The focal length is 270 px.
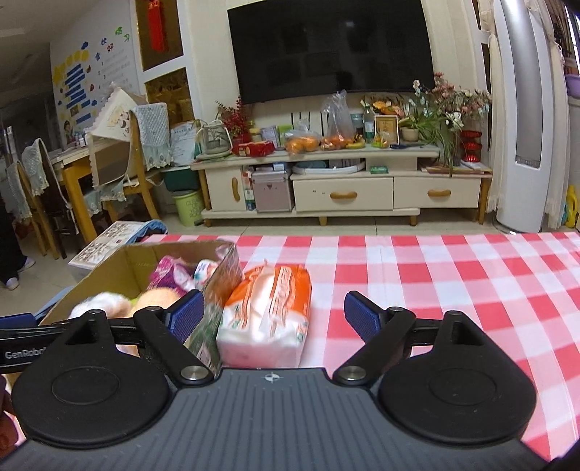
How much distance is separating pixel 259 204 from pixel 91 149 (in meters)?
1.10

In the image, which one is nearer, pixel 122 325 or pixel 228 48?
pixel 122 325

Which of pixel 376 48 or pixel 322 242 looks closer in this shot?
pixel 322 242

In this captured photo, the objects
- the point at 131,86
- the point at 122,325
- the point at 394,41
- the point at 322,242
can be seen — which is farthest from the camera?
the point at 131,86

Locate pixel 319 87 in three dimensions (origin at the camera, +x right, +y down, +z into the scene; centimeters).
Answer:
(25.6, -85.1, 145.7)

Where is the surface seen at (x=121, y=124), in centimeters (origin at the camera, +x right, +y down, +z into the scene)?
(-93.5, -62.4, 134.6)

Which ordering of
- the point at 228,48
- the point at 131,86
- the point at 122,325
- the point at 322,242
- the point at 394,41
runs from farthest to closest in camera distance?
the point at 131,86 > the point at 228,48 > the point at 394,41 > the point at 322,242 > the point at 122,325

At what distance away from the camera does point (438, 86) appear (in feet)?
4.10

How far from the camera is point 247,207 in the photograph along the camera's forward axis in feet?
5.44

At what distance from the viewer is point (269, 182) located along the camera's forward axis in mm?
1514

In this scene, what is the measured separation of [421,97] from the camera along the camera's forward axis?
4.290 feet

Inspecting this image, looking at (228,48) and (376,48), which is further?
(228,48)

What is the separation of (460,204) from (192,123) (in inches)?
71.92

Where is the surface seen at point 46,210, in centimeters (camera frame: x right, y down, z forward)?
(-173.5, -13.7, 147.2)

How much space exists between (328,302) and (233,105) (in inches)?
63.85

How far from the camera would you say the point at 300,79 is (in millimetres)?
1460

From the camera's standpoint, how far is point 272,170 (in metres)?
1.50

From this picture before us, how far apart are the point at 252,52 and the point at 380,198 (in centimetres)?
118.5

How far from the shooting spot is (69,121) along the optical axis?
2.04 metres

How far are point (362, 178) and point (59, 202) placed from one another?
1925mm

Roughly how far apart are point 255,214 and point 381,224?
755 mm

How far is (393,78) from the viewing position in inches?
52.00

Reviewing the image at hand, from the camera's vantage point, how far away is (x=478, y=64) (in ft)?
3.61
